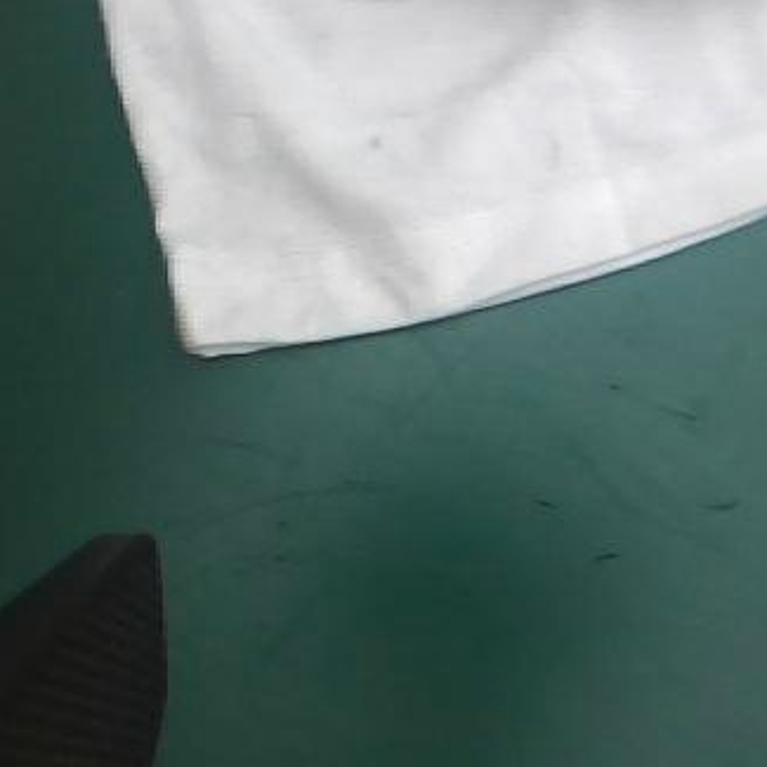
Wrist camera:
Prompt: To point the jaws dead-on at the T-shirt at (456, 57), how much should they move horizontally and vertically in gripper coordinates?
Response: left 5 millimeters, up 30 millimeters

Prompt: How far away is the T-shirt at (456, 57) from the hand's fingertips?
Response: approx. 198 millimeters

